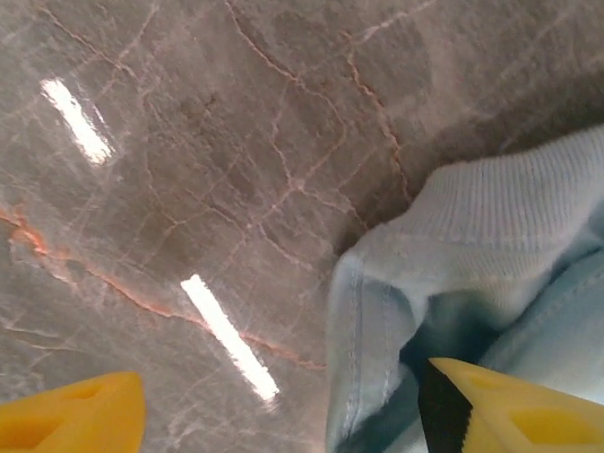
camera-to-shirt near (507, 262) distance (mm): 91
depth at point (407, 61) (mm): 92
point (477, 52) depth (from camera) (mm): 92
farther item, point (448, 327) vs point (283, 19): point (448, 327)
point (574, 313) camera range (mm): 100
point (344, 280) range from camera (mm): 104
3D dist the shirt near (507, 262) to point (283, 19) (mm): 66
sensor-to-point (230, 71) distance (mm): 91
